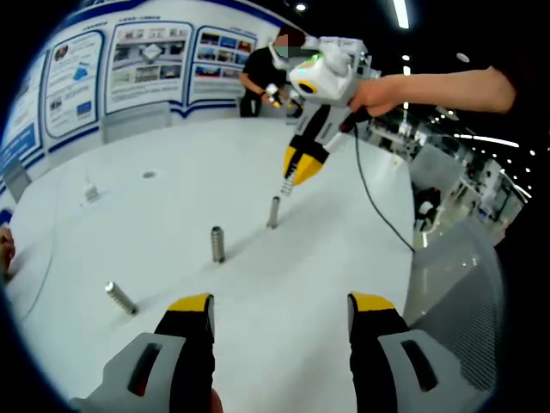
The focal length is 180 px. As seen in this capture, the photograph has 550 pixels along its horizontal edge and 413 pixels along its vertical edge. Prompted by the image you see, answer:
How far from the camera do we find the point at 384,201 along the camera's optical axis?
0.483 m

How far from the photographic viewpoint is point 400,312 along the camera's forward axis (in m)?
0.196

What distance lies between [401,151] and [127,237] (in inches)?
239.86

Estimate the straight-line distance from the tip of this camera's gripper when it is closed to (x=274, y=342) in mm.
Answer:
92

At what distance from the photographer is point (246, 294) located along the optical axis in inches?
7.94

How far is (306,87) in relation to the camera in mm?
189

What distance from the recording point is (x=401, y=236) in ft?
1.163

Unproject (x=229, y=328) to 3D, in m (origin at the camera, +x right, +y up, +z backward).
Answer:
(-0.052, -0.127, -0.163)

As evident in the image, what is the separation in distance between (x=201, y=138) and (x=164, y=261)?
0.620 metres

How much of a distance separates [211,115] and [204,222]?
233.6 cm

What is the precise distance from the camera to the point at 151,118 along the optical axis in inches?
28.03

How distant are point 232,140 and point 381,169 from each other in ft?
2.276

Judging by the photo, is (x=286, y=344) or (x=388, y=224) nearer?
(x=286, y=344)

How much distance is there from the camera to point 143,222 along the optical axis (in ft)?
0.834

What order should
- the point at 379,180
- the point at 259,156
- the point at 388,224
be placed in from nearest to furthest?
the point at 388,224
the point at 259,156
the point at 379,180

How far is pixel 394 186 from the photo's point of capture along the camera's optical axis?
627mm

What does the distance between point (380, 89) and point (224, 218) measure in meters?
0.326

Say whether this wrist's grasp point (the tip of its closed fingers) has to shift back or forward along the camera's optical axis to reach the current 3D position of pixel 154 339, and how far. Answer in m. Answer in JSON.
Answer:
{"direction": "back", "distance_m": 0.067}

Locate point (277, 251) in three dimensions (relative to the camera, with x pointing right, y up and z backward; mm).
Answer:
(-2, -61, -267)

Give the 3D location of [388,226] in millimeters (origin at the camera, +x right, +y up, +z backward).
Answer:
(263, -38, -377)

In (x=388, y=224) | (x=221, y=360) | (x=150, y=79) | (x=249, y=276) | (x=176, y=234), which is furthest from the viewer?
(x=150, y=79)

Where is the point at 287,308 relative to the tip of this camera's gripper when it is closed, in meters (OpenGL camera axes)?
(0.007, -0.058, -0.080)

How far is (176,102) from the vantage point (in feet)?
5.248

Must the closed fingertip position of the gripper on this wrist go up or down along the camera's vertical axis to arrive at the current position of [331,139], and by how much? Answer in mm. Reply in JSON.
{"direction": "up", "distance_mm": 149}

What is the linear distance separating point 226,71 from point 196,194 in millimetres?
2367

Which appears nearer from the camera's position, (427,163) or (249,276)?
(249,276)

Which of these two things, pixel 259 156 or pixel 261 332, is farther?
pixel 259 156
